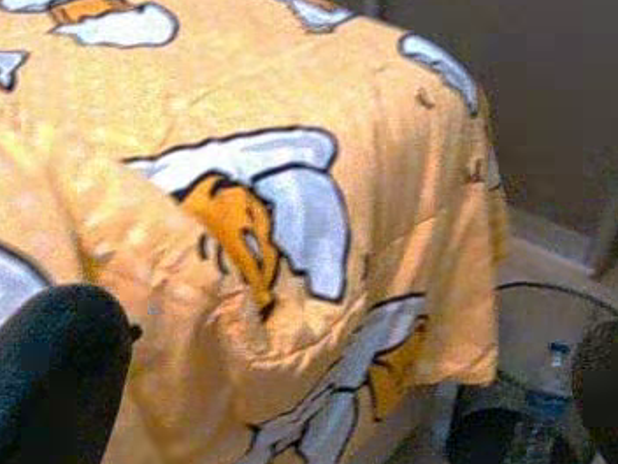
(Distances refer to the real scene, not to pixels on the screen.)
Point [283, 310] and point [334, 443] sit about 0.21 m from each other.
Point [30, 408] and point [499, 398] sit about 0.92 m from each other.
Point [107, 308] and point [290, 348] sit about 0.42 m from each other.
